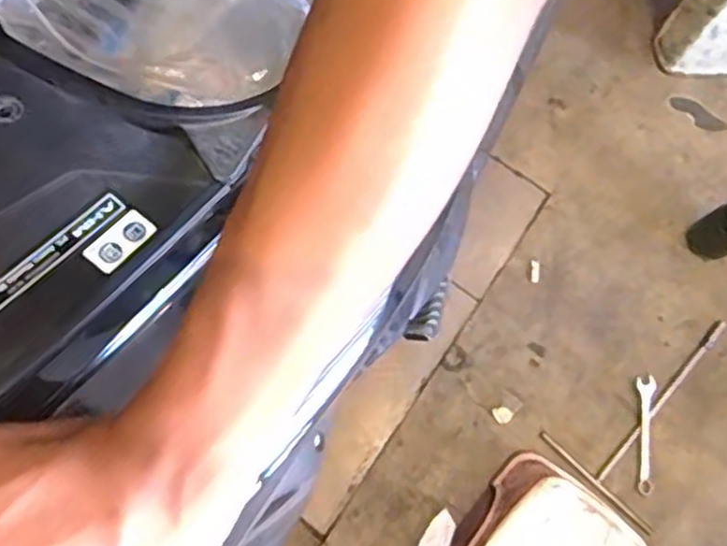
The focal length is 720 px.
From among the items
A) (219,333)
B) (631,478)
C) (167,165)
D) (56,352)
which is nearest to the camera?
(219,333)

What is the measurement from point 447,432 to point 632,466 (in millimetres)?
272

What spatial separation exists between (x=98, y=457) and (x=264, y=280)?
0.269 ft

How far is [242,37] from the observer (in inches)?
18.45

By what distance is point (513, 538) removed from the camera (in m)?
0.891

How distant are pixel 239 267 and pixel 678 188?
105.7 cm

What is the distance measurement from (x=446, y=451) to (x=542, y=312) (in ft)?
0.832

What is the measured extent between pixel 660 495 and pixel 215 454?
968mm

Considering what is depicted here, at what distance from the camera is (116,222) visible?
32.1cm

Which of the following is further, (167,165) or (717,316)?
(717,316)

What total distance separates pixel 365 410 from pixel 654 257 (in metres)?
0.512

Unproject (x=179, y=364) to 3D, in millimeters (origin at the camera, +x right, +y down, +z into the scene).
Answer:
(-59, 29, 231)

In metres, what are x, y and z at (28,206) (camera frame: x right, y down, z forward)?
(-0.147, -0.030, 0.315)

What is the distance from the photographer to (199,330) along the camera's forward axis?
0.746 ft

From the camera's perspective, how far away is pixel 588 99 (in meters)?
1.158

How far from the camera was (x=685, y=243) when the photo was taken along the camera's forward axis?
1.122m

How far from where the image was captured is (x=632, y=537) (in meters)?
0.883

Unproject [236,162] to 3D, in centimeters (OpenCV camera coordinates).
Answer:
(-6.0, -5.3, 33.7)

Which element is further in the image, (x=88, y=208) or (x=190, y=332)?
(x=88, y=208)

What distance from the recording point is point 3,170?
12.66 inches

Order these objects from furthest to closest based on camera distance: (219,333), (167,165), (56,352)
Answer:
1. (167,165)
2. (56,352)
3. (219,333)

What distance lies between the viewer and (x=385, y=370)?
1.086 meters
